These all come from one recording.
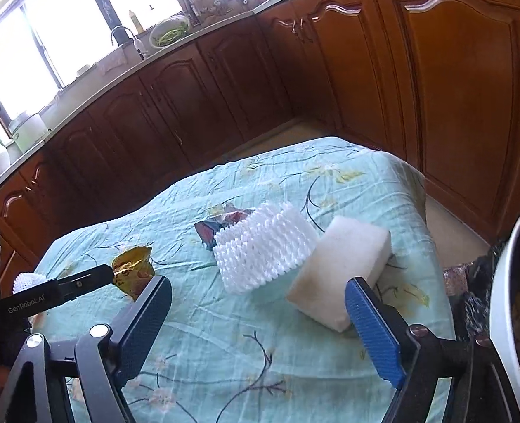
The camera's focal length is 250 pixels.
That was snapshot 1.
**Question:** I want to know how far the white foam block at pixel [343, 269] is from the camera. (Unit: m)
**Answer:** 0.166

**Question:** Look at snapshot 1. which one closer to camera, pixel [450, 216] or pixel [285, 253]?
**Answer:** pixel [285, 253]

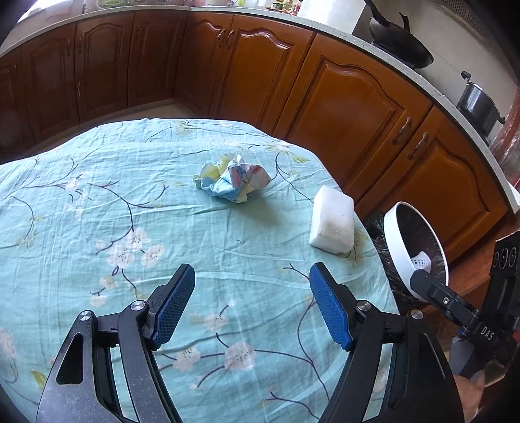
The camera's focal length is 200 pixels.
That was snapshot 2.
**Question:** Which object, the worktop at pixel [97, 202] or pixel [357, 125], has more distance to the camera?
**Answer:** pixel [357, 125]

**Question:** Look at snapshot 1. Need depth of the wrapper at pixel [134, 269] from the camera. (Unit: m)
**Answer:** 0.244

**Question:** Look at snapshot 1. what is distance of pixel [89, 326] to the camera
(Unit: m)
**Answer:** 0.257

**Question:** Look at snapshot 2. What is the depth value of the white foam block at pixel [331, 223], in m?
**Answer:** 0.213

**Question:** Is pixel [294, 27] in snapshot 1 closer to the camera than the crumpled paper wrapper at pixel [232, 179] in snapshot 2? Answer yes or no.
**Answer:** no

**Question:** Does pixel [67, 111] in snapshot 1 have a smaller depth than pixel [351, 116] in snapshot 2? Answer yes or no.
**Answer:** no

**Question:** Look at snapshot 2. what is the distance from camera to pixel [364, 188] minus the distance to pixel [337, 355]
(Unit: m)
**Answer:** 0.495

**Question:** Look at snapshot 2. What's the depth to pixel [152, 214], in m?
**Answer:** 0.188

